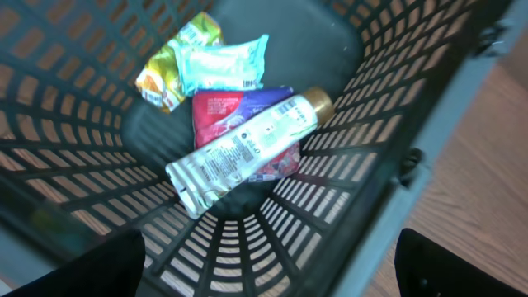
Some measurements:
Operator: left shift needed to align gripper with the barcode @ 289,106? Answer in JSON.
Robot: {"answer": false}
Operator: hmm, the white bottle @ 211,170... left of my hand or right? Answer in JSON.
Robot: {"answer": "left"}
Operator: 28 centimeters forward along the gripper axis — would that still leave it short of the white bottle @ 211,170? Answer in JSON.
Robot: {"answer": false}
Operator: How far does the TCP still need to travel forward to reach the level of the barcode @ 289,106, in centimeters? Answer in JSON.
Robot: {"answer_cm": 24}
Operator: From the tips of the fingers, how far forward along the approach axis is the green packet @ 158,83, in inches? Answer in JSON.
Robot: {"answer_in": 10}
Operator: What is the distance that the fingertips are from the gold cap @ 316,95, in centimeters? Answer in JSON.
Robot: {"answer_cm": 26}
